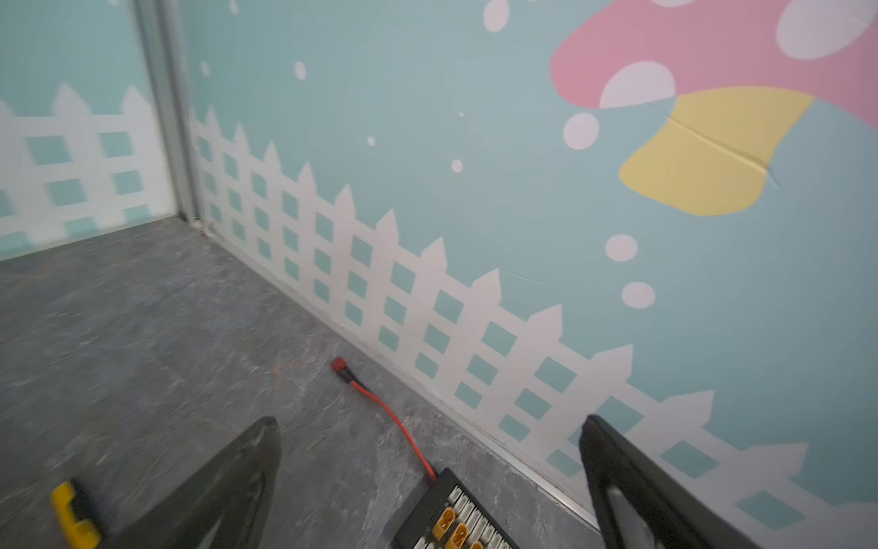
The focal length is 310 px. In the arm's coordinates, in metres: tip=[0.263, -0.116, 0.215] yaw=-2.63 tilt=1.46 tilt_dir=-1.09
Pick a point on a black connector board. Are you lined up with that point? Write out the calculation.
Black connector board: at (456, 518)
Spot straight below the gripper: below the picture
Error right in the picture ≈ 0.061 m
Error up in the picture ≈ 0.053 m
Picture right, in the arm's axes = (cos(yaw), sin(yaw)) = (cos(-2.63), sin(-2.63)) = (-0.872, -0.490)
Picture up, in the arm's axes = (-sin(yaw), cos(yaw)) = (0.490, -0.872)
Move = error right * picture right + error up * picture up = 0.061 * (-0.872, -0.490) + 0.053 * (0.490, -0.872) = (-0.027, -0.076) m
Target = tip + move = (0.263, -0.116) + (-0.027, -0.076) = (0.236, -0.192) m
Length of the move = sqrt((-0.027)^2 + (-0.076)^2) = 0.081 m
Lined up (within 0.02 m)? 0.081 >= 0.02, so no
